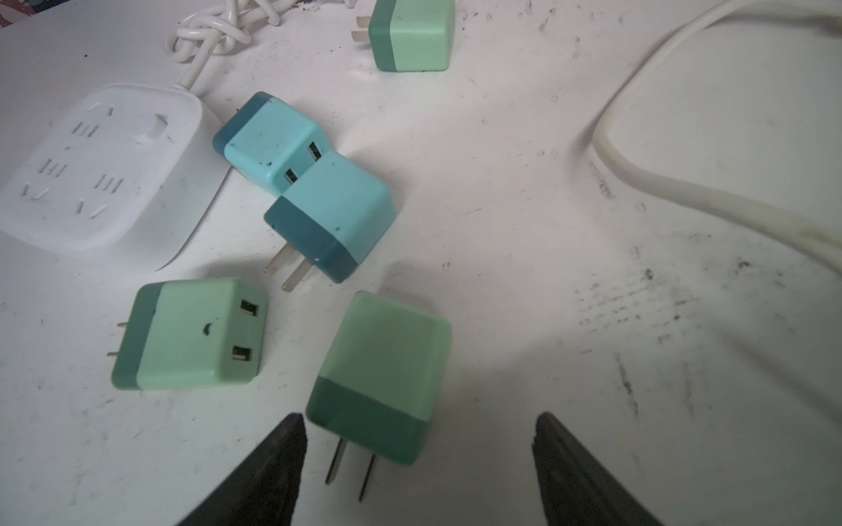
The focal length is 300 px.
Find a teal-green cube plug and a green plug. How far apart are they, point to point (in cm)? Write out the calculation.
Teal-green cube plug: at (197, 322), depth ≈ 11.7 cm
Green plug: at (410, 26), depth ≈ 16.4 cm
Gap in the image plane ≈ 16.6 cm
Depth gap = 16.4 - 11.7 = 4.7 cm
Total distance = √(gap in the image plane² + depth gap²) = √(16.6² + 4.7²) = 17.3 cm
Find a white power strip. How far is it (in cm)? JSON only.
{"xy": [109, 194], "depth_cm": 14.2}
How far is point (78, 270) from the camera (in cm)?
16.8
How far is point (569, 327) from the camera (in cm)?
12.1
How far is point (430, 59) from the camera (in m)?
0.176
